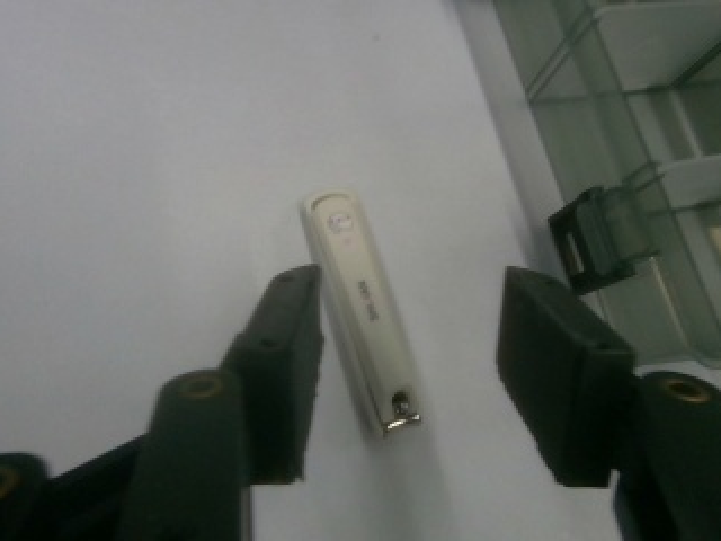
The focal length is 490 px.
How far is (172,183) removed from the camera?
0.471 feet

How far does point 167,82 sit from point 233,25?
3.0 centimetres

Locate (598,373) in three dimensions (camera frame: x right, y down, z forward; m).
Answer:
(0.034, 0.015, 0.069)

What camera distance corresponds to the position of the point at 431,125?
16.4 cm

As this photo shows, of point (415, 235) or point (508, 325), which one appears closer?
point (508, 325)

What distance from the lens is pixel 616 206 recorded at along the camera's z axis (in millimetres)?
130

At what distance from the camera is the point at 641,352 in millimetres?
140

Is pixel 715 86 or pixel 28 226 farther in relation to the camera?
pixel 715 86

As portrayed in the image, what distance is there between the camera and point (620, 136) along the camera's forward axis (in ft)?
0.422

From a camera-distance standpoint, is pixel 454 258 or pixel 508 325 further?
pixel 454 258

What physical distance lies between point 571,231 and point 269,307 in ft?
0.341

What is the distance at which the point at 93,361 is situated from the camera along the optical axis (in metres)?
0.128

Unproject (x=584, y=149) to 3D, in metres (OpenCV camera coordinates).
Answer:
(0.067, -0.036, 0.146)

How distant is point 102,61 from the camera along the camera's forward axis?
0.493ft

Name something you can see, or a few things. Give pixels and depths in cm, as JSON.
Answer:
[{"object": "small white nail clipper", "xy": [363, 305], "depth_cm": 13.6}]

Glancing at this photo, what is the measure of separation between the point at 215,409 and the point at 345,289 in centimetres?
7.7

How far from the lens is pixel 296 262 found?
5.65 inches

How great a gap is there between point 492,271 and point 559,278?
23 millimetres
